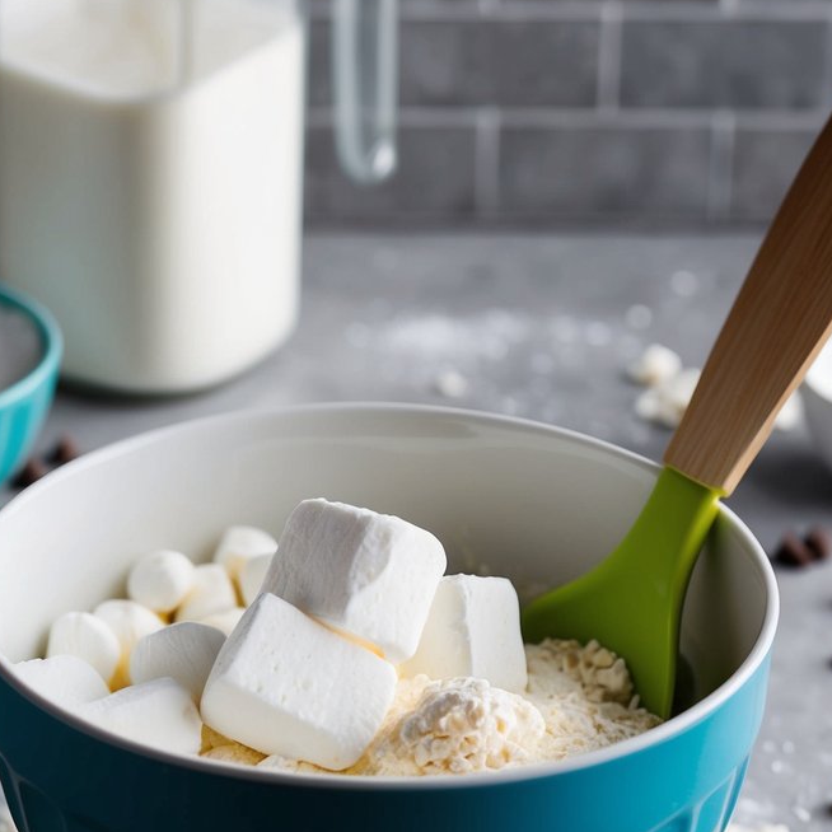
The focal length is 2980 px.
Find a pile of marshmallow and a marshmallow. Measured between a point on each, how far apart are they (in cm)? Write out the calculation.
Pile of marshmallow: at (280, 637), depth ≈ 76.8 cm
Marshmallow: at (297, 687), depth ≈ 75.9 cm
Gap in the image plane ≈ 1.3 cm
Depth gap = 76.8 - 75.9 = 0.9 cm
Distance = √(gap in the image plane² + depth gap²) = √(1.3² + 0.9²) = 1.6 cm
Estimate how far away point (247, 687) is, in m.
0.757
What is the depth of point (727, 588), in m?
0.820
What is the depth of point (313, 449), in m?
0.885
